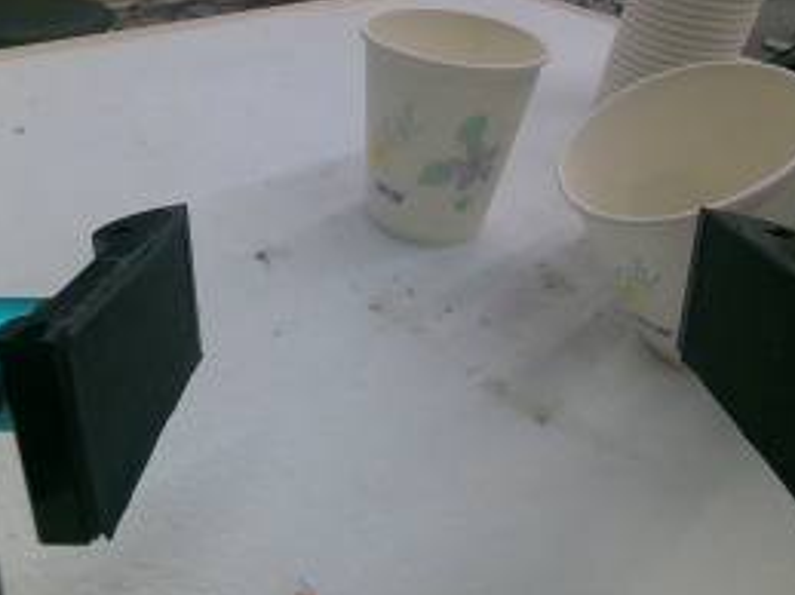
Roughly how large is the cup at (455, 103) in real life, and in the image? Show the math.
Actual span: about 9.7 cm
Endpoints: (455, 13), (455, 240)
Span in pixels = 240 - 13 = 227 px
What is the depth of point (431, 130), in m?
0.245
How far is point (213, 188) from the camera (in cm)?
29.7
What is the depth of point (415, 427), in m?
0.198
